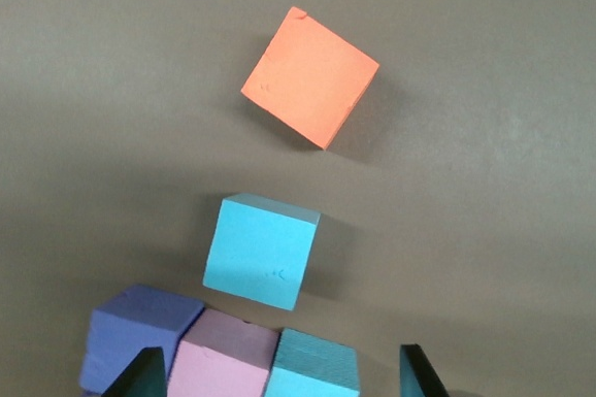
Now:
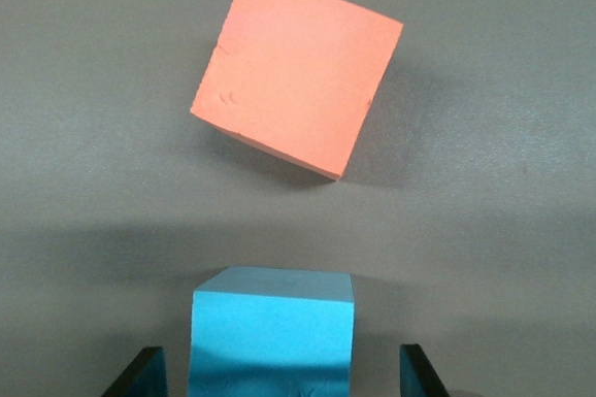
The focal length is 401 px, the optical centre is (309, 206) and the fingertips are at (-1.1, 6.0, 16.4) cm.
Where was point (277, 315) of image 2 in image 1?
[270, 223]
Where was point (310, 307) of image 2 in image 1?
[290, 222]
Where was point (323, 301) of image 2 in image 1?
[298, 220]
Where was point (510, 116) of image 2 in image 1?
[449, 130]
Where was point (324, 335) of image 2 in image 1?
[295, 240]
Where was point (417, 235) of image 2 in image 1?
[370, 197]
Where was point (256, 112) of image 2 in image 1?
[280, 100]
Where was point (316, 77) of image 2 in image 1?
[320, 86]
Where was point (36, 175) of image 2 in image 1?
[120, 104]
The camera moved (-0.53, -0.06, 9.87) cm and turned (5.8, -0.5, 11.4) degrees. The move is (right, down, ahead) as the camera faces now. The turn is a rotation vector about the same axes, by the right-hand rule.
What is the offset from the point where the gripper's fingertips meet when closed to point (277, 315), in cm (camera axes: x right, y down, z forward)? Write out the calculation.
Same point in image 1: (270, 223)
Lens distortion: small
Corrected for the turn = (270, 223) rotated by (-5.8, 0.5, -11.4) degrees = (281, 271)
Shift in y = 271 − 315 = -44 px
Pixels from centre = 271 − 206 = 65 px
Depth = (focal length × move down − pixels from centre × move ahead) / shift = (401 × (-0.06) − 65 × 9.87) / (-44) = (-24.06 − 641.55) / (-44) = -665.61 / (-44) = 15.1 cm
Right of the camera = (x − centre x) × depth / focal length = (277 − 309) × 15.1 / 401 = -1.2 cm
Down from the camera = (y − centre y) × depth / focal length = (315 − 206) × 15.1 / 401 = 4.1 cm
From the fingertips = (right, down, depth) − fingertips = (-1.2, 4.1, 15.1) − (-1.1, 6.0, 16.4) = (-0.1, -1.9, -1.3) cm
Between the fingers? no
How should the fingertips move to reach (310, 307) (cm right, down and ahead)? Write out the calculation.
Same point in image 1: (290, 222)
Lens distortion: small
Corrected for the turn = (290, 222) rotated by (-5.8, 0.5, -11.4) degrees = (301, 266)
Shift in y = 266 − 307 = -41 px
Pixels from centre = 266 − 206 = 60 px
Depth = (focal length × move down − pixels from centre × move ahead) / shift = (401 × (-0.06) − 60 × 9.87) / (-41) = (-24.06 − 592.2) / (-41) = -616.26 / (-41) = 15.0 cm
Right of the camera = (x − centre x) × depth / focal length = (310 − 309) × 15.0 / 401 = 0.0 cm
Down from the camera = (y − centre y) × depth / focal length = (307 − 206) × 15.0 / 401 = 3.8 cm
From the fingertips = (right, down, depth) − fingertips = (0.0, 3.8, 15.0) − (-1.1, 6.0, 16.4) = (1.1, -2.2, -1.4) cm
Between the fingers? no
